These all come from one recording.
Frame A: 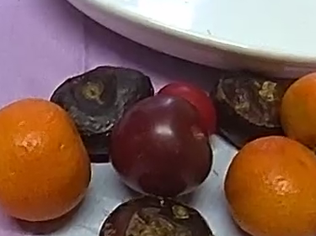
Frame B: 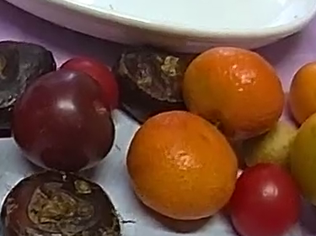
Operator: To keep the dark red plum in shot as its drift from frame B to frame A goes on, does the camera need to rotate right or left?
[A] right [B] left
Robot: A
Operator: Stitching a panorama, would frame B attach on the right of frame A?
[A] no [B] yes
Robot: B
